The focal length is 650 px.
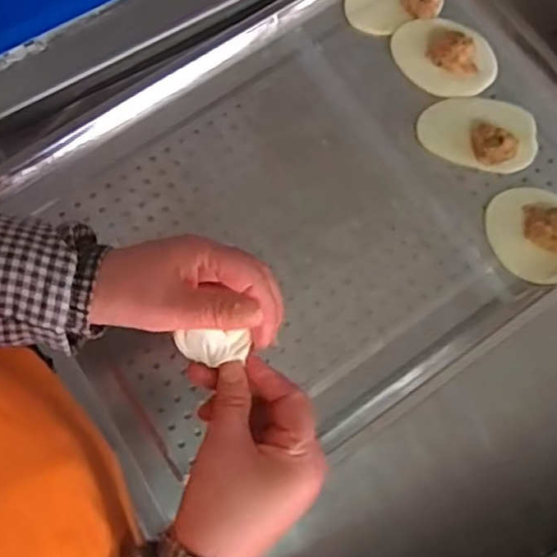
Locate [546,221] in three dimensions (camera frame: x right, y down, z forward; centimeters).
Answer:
(24.4, -5.8, 64.4)

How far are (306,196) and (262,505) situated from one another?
34.8 centimetres

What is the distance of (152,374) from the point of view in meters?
0.603

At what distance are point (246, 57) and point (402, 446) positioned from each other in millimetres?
396

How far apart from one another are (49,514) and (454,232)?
478 mm

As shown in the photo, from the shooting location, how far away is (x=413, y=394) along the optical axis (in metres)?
0.617

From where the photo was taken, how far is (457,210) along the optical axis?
26.05 inches

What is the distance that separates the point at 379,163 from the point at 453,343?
0.182 m

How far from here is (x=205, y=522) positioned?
358 mm

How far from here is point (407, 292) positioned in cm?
64.2

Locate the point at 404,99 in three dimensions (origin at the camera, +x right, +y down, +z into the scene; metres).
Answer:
(0.128, -0.188, 0.678)

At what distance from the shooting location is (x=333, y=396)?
2.032 feet

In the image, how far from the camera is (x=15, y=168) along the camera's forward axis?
1.938 feet

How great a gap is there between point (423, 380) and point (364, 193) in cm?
18.0

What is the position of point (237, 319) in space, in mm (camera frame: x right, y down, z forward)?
(-23, 20, 358)

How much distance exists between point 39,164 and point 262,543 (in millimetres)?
403

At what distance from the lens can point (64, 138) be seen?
602mm

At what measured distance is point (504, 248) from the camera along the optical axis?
65.5cm
